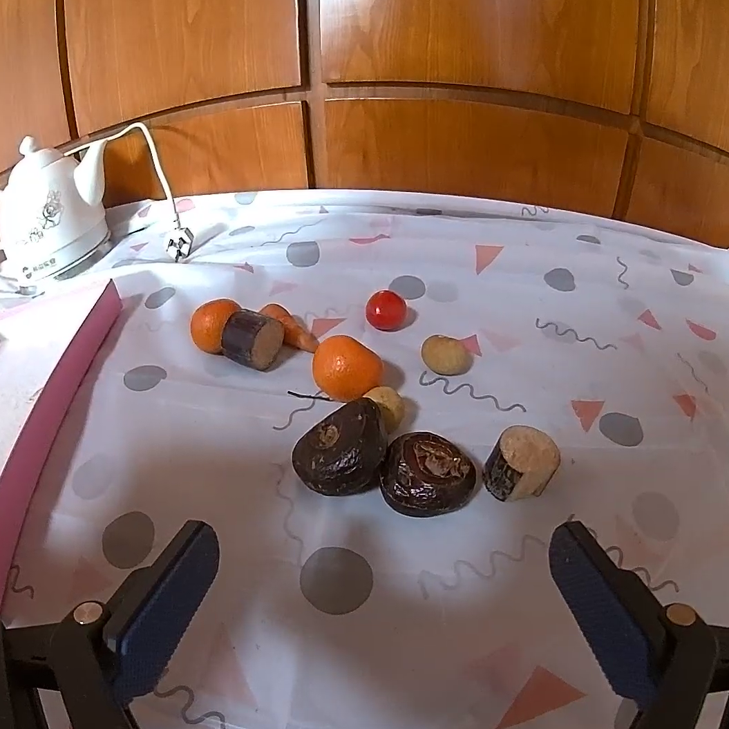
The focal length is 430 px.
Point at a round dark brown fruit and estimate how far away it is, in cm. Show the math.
Pixel: (428, 477)
Edge pixels: (384, 462), (472, 492)
Size in pixels = √((472 - 384)² + (492 - 462)²) = 93 px
True size ≈ 4.2 cm
Distance = focal length × true size / size in pixels = 430 × 4.2 / 93 = 19.4 cm
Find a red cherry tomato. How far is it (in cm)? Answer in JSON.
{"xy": [385, 311], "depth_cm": 29.1}
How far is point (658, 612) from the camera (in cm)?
6.3
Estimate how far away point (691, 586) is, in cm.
15.1
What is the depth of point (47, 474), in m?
0.191
